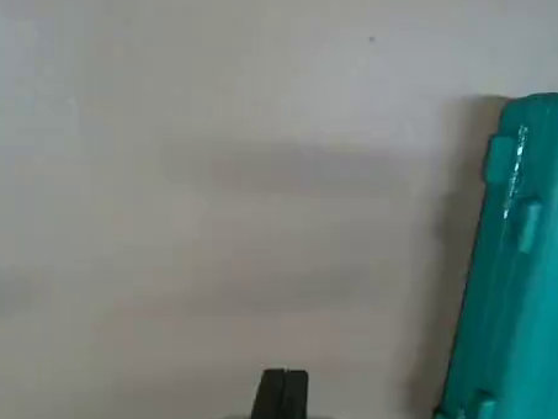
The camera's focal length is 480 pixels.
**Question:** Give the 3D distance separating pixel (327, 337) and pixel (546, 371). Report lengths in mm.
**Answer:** approximately 168 mm

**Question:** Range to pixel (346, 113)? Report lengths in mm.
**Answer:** approximately 336 mm

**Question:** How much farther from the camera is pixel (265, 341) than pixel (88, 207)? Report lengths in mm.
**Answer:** approximately 48 mm

